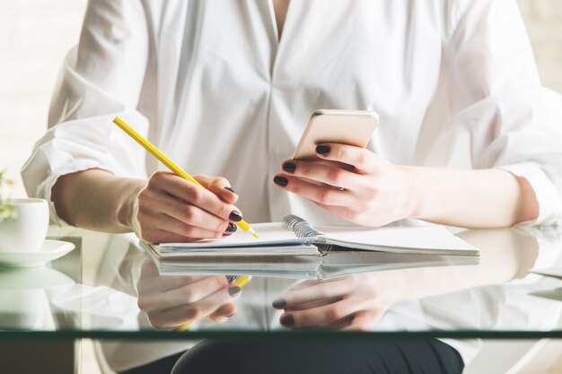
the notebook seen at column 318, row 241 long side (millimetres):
288
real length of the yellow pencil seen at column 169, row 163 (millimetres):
163
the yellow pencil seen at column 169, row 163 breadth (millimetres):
6
